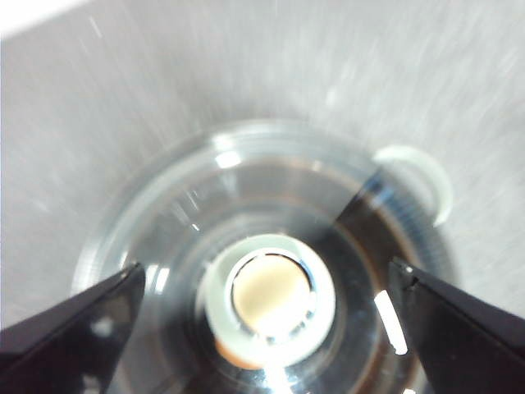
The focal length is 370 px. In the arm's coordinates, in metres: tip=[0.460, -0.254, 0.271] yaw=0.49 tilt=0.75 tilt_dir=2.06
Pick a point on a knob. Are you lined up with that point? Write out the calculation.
Knob: at (271, 296)
Going straight down, the gripper lands at: (269, 295)
Error right in the picture ≈ 0.001 m
Error up in the picture ≈ -0.002 m
Picture right, in the arm's axes = (cos(yaw), sin(yaw)) = (cos(0.49), sin(0.49)) = (0.882, 0.471)
Picture up, in the arm's axes = (-sin(yaw), cos(yaw)) = (-0.471, 0.882)
Move = error right × picture right + error up × picture up = 0.001 × (0.882, 0.471) + (-0.002) × (-0.471, 0.882) = (0.002, -0.001) m
Goal = tip + move = (0.460, -0.254) + (0.002, -0.001) = (0.462, -0.255) m
Distance to move = √(0.002² + (-0.001)²) = 0.002 m
Lined up (within 0.02 m)? 0.002 < 0.02, so yes
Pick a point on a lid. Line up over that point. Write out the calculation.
Lid: at (165, 213)
Going straight down, the gripper lands at: (269, 295)
Error right in the picture ≈ -0.074 m
Error up in the picture ≈ 0.065 m
Picture right, in the arm's axes = (cos(yaw), sin(yaw)) = (cos(0.49), sin(0.49)) = (0.882, 0.471)
Picture up, in the arm's axes = (-sin(yaw), cos(yaw)) = (-0.471, 0.882)
Move = error right × picture right + error up × picture up = -0.074 × (0.882, 0.471) + 0.065 × (-0.471, 0.882) = (-0.096, 0.022) m
Goal = tip + move = (0.460, -0.254) + (-0.096, 0.022) = (0.364, -0.232) m
Distance to move = √((-0.096)² + 0.022²) = 0.098 m
Lined up to begin with (within 0.02 m)? 0.098 ≥ 0.02, so no
